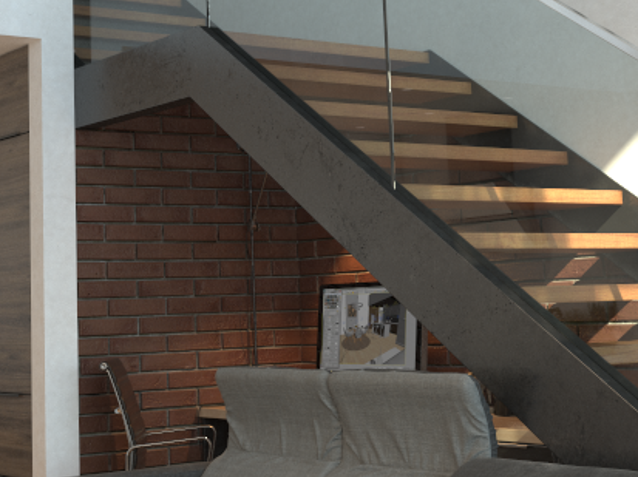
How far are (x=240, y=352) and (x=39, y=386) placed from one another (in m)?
1.01

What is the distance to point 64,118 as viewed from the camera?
6001mm

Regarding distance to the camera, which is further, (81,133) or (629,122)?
(81,133)

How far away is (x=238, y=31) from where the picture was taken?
200 inches

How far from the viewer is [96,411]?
6.02 meters

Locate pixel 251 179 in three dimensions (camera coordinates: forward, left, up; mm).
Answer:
(6509, 324, 280)

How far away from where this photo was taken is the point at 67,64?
602 centimetres

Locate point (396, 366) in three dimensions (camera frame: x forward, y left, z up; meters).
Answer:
(5.86, -0.32, -0.53)

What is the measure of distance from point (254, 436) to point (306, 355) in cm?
196

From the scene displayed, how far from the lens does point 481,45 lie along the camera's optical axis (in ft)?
13.3

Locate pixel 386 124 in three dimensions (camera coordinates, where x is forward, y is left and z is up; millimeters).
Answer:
(4393, -218, 367)

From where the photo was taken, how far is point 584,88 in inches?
147

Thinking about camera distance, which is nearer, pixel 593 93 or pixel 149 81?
pixel 593 93

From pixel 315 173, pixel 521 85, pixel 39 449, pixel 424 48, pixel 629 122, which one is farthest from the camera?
pixel 39 449

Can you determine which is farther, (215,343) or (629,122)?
(215,343)

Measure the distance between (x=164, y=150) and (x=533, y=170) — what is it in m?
2.77

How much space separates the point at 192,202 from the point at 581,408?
303 centimetres

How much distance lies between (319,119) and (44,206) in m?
1.74

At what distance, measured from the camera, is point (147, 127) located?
20.5 ft

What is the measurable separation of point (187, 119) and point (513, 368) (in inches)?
114

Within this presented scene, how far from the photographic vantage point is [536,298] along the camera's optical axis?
388 cm

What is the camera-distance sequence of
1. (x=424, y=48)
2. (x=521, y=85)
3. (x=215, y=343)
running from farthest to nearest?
(x=215, y=343)
(x=424, y=48)
(x=521, y=85)

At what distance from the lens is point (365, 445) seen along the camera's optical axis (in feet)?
13.9
